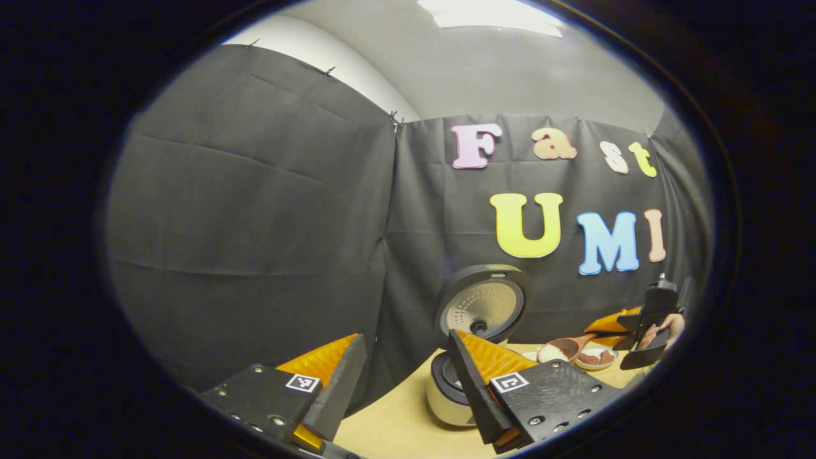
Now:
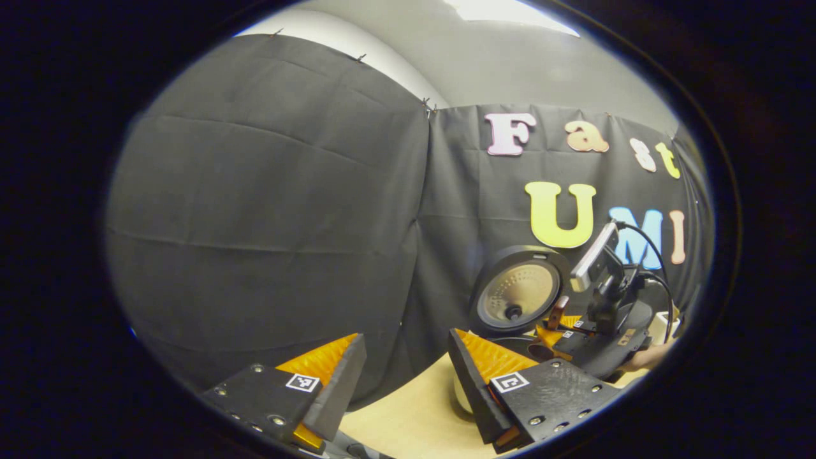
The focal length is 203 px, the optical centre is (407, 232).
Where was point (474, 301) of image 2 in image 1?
[436, 319]
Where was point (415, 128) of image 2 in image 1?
[381, 144]
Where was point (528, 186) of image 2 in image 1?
[493, 198]
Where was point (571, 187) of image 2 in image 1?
[537, 197]
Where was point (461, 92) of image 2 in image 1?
[429, 103]
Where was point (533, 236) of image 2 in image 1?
[499, 249]
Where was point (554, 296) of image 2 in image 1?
[519, 310]
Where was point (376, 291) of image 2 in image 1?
[347, 309]
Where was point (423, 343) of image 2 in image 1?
[400, 356]
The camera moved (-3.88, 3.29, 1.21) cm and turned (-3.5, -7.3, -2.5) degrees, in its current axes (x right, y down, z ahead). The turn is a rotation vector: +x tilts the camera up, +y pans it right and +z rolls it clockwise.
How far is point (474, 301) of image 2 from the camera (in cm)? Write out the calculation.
Match in image 1: (436, 319)
Lens distortion: too large to triangulate
Estimated depth ≈ 43.4 cm
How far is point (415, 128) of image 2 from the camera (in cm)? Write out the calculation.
Match in image 1: (381, 144)
Lens distortion: too large to triangulate
Estimated depth ≈ 108.9 cm
